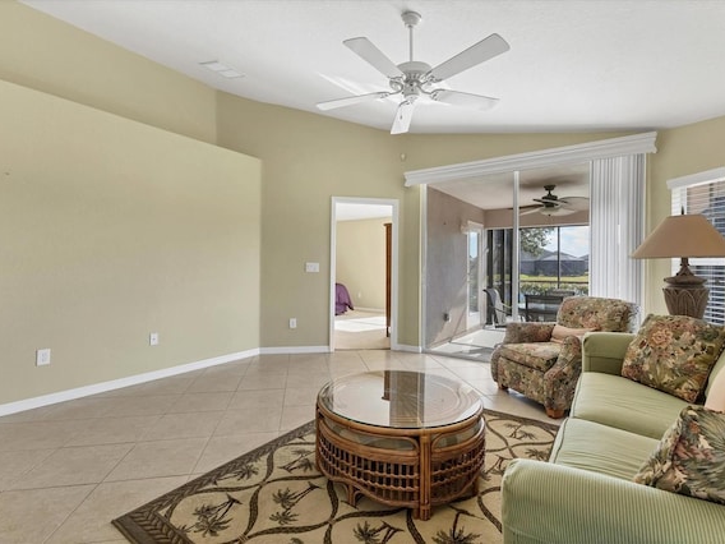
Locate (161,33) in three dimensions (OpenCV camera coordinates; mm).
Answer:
(-1871, -2213, 3478)

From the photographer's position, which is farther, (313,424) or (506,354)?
(506,354)

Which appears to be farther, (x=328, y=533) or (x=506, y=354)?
(x=506, y=354)

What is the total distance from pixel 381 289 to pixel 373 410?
7337 mm

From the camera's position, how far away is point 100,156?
3.48 metres

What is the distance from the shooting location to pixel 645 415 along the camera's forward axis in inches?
73.4

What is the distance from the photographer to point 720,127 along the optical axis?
143 inches

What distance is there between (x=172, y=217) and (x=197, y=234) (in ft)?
1.03

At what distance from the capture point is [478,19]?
8.61 ft

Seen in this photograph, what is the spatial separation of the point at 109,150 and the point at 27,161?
646mm

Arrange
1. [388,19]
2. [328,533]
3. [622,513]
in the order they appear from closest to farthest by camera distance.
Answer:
[622,513]
[328,533]
[388,19]

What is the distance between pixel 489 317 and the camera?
19.1 feet

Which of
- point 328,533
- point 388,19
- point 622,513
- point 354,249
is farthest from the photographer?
point 354,249

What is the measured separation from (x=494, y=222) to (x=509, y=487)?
4862mm

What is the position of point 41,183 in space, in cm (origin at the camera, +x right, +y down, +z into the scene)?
(-270, -75, 314)

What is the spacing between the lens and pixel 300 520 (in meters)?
1.75

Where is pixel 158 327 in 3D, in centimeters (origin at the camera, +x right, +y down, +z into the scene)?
(-216, 59, 396)

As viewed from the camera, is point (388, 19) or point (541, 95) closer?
point (388, 19)

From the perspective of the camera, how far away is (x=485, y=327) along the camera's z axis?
5.99 meters

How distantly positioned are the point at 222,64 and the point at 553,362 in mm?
4277

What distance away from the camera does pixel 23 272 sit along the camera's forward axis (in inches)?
120

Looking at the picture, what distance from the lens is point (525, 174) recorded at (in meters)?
4.73

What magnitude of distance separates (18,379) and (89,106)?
8.32ft
